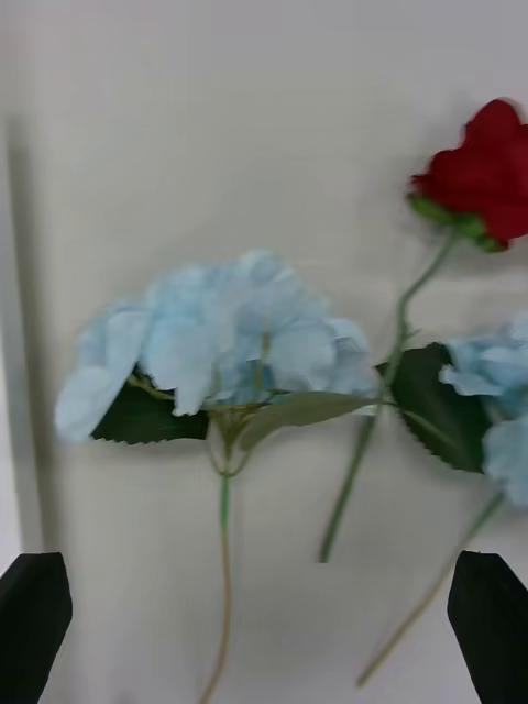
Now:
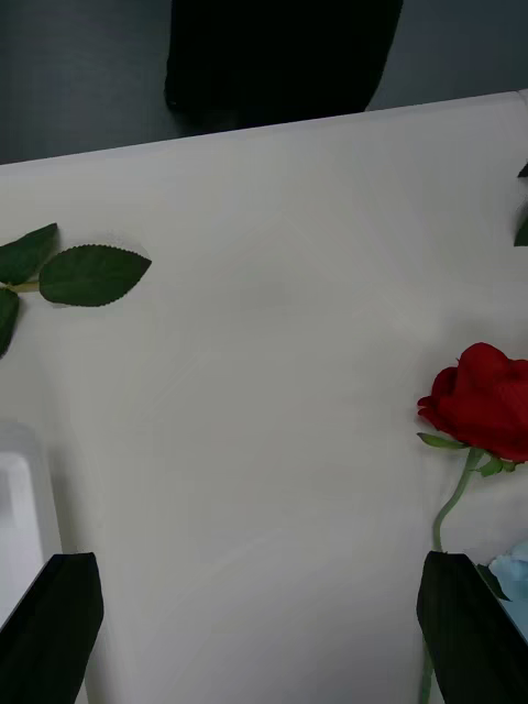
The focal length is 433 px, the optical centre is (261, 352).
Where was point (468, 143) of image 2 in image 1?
out of view
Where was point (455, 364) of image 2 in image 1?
[455, 149]
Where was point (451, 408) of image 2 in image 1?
[448, 167]
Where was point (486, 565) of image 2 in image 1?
[443, 347]
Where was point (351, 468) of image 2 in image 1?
[331, 228]
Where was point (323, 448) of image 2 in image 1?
[307, 202]
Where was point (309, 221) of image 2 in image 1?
out of view
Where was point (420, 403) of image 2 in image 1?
[413, 176]
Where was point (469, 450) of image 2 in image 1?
[450, 238]
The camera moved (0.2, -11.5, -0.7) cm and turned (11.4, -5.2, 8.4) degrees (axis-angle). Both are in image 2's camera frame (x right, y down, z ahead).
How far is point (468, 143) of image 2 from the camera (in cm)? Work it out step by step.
Match in image 1: out of view, so can't triangulate
Depth by eye ~ 36.7 cm
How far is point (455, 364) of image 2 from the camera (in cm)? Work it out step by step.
Match in image 1: (455, 149)
Lens distortion: small
Without the rotation = (455, 149) rotated by (-11.4, 5.2, -8.4) degrees = (462, 213)
Parallax in y = 213 - 364 = -151 px
Pixels from centre = 213 - 352 = -139 px
Depth = (focal length * move down - pixels from centre * move ahead) / parallax = (433 * (-11.5) - (-139) * (-0.7)) / (-151) = (-4979.5 - 97.3) / (-151) = -5076.8 / (-151) = 33.6 cm
